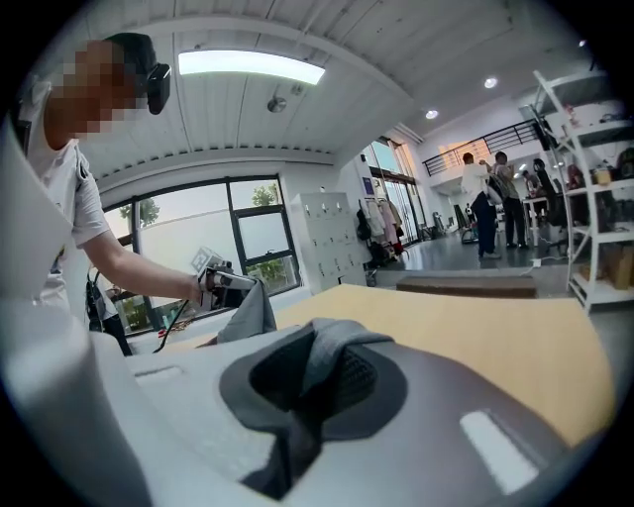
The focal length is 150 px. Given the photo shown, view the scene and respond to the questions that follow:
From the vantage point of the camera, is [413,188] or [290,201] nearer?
[290,201]

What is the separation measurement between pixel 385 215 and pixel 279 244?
89.87 inches

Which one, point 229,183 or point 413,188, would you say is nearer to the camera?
point 229,183

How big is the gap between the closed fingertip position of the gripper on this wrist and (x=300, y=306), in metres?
0.645

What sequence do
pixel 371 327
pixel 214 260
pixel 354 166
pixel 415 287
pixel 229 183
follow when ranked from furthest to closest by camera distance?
pixel 354 166
pixel 229 183
pixel 415 287
pixel 371 327
pixel 214 260

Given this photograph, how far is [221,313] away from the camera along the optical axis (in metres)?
2.015

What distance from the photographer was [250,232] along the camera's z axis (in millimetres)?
2385

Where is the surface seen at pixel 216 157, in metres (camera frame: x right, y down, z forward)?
(-1.570, -1.478, 1.782)

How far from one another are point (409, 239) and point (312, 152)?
3999 millimetres

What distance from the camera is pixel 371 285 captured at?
110.75 inches

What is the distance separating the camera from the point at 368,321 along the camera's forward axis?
43.4 centimetres

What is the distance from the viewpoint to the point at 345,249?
2.387 metres

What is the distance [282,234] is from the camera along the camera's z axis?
2.667 meters

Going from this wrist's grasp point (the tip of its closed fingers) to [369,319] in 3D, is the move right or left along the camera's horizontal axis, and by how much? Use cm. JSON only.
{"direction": "right", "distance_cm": 17.1}

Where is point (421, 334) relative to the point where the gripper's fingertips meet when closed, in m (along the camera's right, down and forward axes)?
(0.256, 0.142, 0.190)

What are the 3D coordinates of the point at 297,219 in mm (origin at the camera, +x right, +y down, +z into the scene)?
(-336, -551, 2298)

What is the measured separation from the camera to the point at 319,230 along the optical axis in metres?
2.185

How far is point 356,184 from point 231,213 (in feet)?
8.936

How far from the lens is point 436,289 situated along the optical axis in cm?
158.8

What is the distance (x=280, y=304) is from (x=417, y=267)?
2.398 meters

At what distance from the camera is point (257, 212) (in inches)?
95.35

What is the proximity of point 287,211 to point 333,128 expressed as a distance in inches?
65.83

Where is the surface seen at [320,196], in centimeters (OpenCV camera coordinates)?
(2.2, -90.5, 224.4)

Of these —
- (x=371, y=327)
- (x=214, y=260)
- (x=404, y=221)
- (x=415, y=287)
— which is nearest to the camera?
(x=214, y=260)

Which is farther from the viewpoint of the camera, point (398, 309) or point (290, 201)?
point (290, 201)

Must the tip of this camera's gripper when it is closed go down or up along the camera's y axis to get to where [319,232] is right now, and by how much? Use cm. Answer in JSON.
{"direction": "up", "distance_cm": 38.0}

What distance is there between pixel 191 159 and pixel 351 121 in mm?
2579
